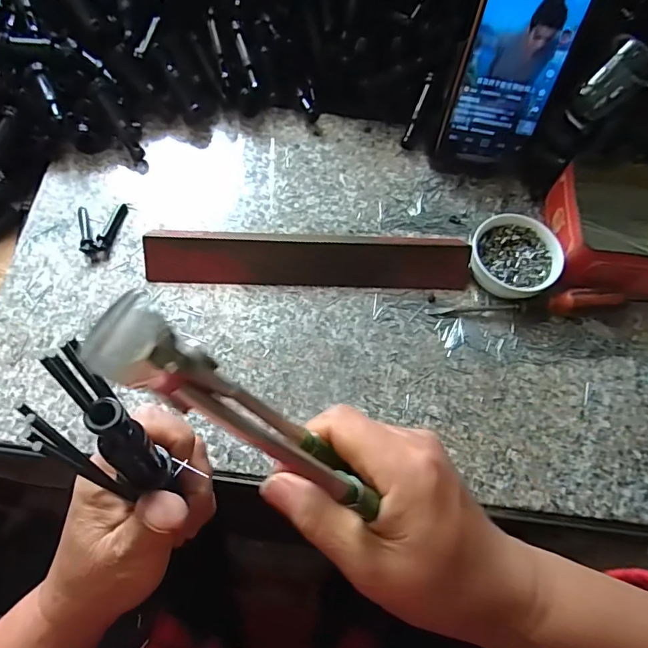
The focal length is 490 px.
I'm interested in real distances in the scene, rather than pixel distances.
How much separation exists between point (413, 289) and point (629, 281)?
173 mm

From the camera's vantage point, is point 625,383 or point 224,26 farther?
point 224,26

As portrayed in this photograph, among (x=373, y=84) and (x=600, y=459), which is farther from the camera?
(x=373, y=84)

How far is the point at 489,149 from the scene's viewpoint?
45.9 centimetres

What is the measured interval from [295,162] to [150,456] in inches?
13.51

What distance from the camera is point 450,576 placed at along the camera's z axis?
18.6 cm

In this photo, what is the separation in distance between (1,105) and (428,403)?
0.440m

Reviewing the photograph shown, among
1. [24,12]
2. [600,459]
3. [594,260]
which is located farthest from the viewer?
[24,12]

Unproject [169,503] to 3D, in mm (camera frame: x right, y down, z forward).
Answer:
(-62, 72, 186)

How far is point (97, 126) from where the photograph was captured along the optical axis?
44.2cm

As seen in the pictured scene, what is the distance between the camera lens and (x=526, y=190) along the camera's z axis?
1.582ft

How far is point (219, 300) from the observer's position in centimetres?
39.6

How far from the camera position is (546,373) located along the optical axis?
1.295 ft

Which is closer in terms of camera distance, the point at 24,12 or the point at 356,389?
the point at 356,389

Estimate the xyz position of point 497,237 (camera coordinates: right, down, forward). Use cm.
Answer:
(14.5, -7.0, 43.1)

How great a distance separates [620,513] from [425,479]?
0.805ft

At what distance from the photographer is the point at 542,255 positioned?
42.4cm

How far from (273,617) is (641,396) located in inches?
15.14

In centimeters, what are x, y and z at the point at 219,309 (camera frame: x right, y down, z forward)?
(-8.5, -1.0, 39.2)

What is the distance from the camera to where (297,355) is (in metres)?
0.380

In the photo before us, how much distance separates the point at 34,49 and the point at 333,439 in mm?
454

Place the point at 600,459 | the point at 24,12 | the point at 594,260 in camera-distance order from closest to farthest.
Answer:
1. the point at 600,459
2. the point at 594,260
3. the point at 24,12

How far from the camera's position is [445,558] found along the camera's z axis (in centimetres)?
18.5
